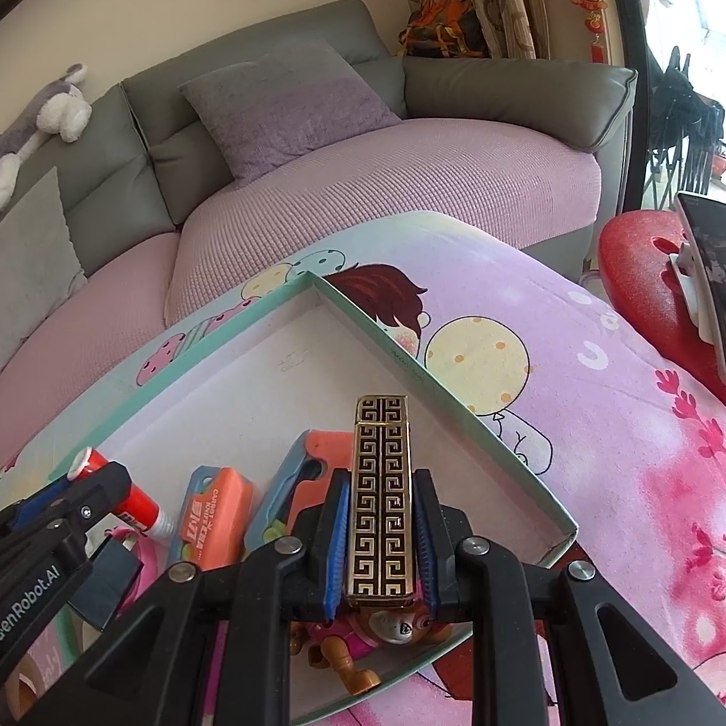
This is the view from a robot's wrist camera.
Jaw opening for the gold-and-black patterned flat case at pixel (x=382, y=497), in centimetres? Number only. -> 1.7
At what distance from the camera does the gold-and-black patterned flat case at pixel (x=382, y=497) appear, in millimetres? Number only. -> 104
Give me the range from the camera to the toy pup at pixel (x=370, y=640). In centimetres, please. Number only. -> 10.6
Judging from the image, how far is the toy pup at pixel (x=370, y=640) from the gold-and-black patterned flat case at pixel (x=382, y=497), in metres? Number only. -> 0.060
